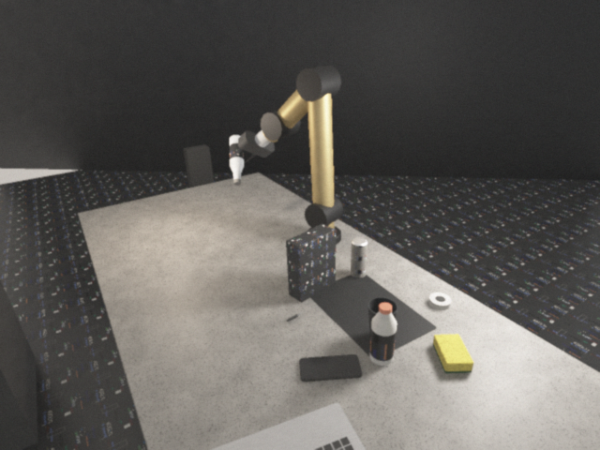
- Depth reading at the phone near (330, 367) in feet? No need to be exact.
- 3 feet
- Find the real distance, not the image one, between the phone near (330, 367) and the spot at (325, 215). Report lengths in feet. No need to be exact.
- 2 feet
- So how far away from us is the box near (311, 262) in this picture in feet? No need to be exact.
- 4 feet
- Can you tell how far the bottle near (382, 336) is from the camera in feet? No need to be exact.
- 3 feet
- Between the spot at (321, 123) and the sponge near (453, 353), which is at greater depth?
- the spot at (321, 123)
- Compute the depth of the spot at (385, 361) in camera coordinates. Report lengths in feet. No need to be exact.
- 3 feet
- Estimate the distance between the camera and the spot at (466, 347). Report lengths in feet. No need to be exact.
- 3 feet
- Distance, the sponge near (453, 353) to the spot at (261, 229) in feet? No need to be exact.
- 3 feet
